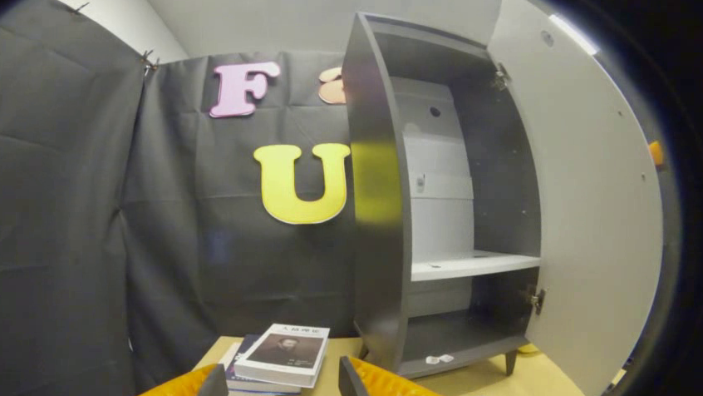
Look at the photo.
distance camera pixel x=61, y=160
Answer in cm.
Estimated at 41.2 centimeters.
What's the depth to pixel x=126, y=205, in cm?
Close to 71.7 centimeters.
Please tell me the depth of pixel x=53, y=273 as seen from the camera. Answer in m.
Estimated at 0.331 meters.
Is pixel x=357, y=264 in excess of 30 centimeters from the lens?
yes
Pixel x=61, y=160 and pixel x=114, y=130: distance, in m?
roughly 0.304 meters
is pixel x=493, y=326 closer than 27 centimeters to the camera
no
